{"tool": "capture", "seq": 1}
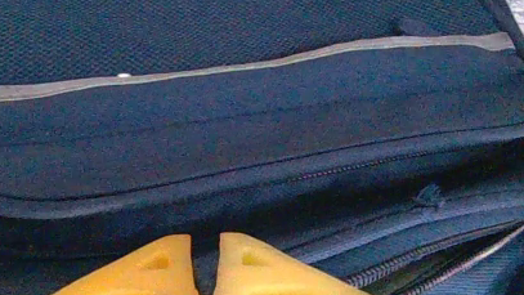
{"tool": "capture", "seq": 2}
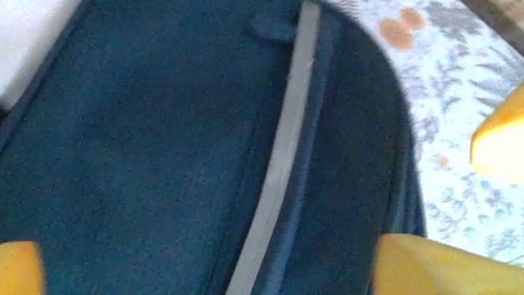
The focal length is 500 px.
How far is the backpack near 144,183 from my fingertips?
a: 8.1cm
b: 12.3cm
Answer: b: 12.3cm
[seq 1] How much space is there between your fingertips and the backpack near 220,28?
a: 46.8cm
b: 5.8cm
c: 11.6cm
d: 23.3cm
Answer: c: 11.6cm
